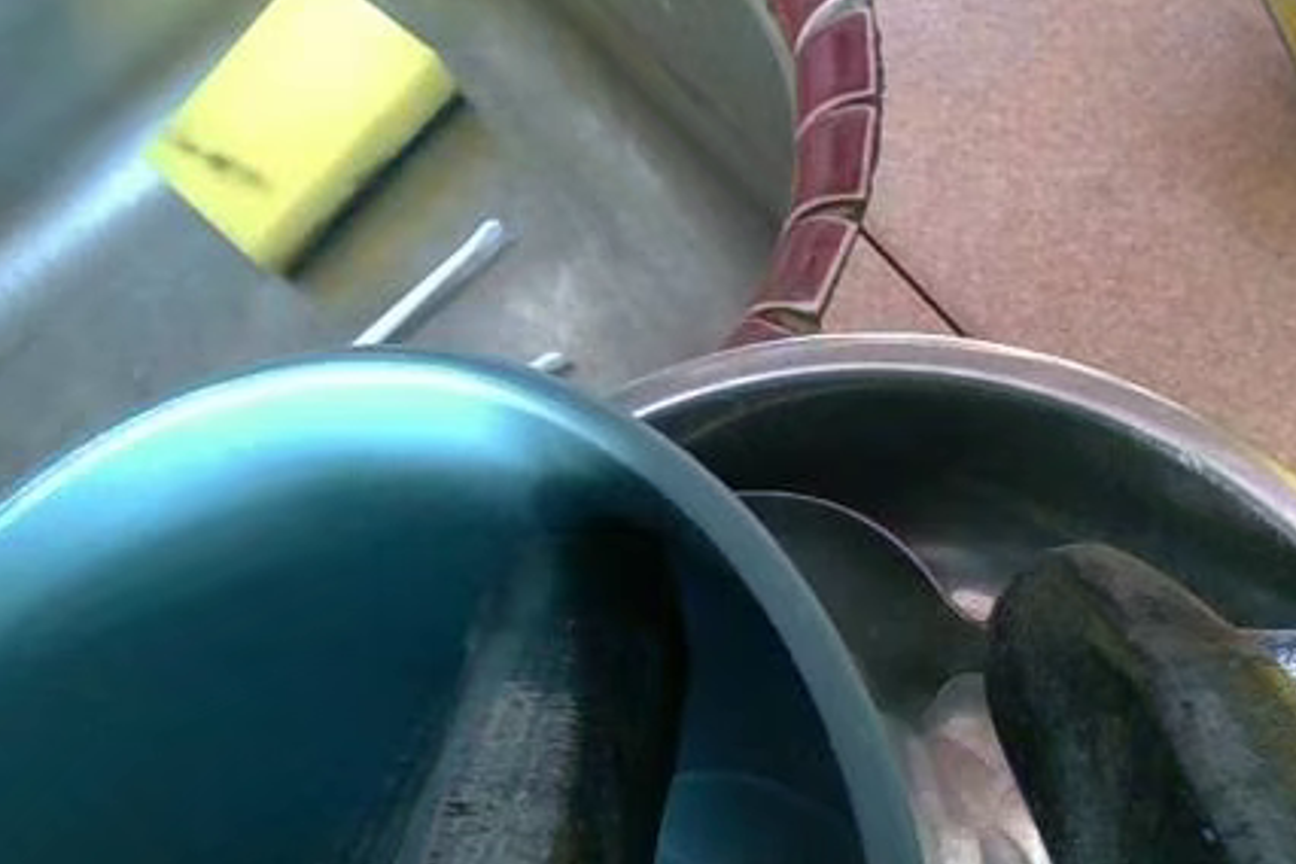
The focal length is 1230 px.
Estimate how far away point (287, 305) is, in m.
0.42
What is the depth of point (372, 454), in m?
0.09
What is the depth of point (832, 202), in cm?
19.2
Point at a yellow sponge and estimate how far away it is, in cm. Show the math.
Position in the image: (327, 86)
Endpoints: (200, 213), (390, 19)
Size in the image = √((390 − 200)² + (213 − 19)²) = 272 px
True size ≈ 9.0 cm
Depth = focal length × true size / size in the image = 1230 × 9.0 / 272 = 40.7 cm
